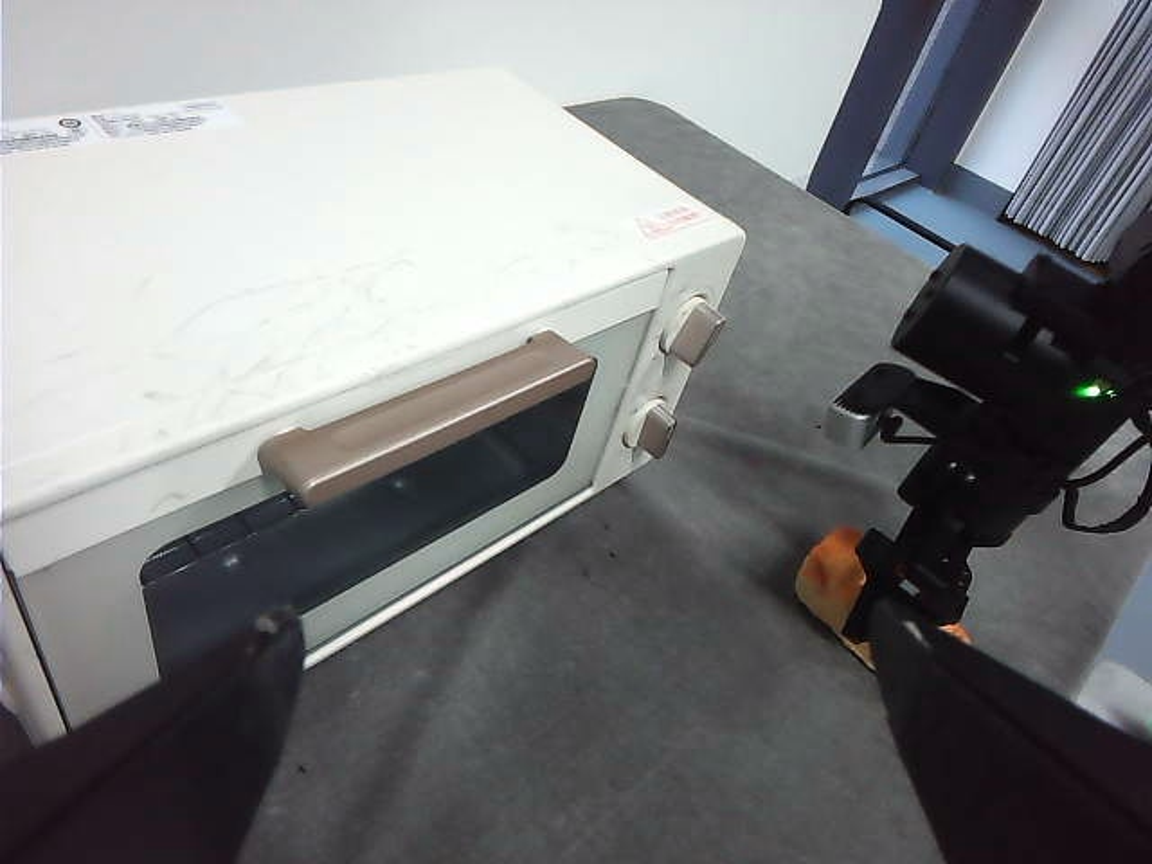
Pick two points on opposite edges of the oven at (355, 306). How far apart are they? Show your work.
Real size ≈ 29.1 cm
Endpoints: (332, 85), (389, 620)
Size in the image = sqrt((389 - 332)^2 + (620 - 85)^2) = 538 px
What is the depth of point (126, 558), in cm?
26.2
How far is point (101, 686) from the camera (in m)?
0.293
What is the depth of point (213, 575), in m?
0.307
